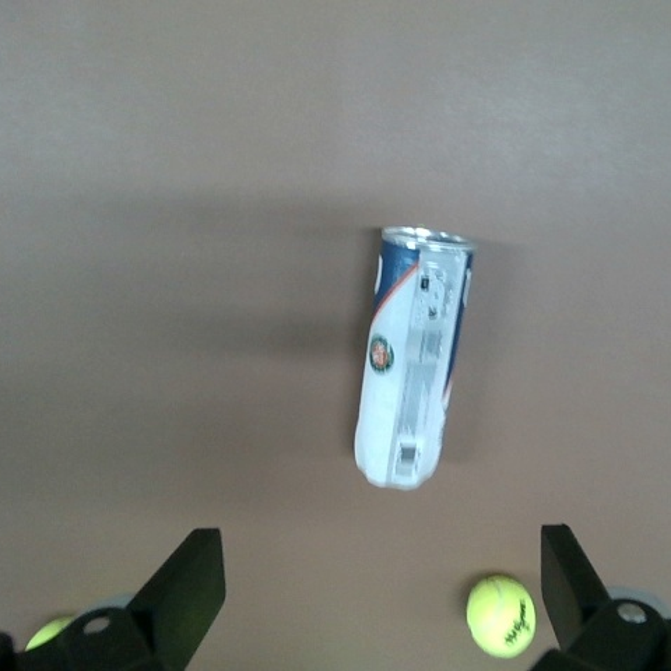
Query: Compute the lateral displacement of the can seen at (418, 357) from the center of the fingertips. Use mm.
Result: 14 to the right
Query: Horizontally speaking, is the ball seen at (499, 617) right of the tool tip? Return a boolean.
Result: True
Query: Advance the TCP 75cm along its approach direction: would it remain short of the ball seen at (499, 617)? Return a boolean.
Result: False
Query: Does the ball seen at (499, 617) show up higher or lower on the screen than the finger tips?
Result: Lower
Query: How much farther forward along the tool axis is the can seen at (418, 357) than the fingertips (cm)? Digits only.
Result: 25.5
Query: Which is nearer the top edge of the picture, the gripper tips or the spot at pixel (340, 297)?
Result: The spot at pixel (340, 297)
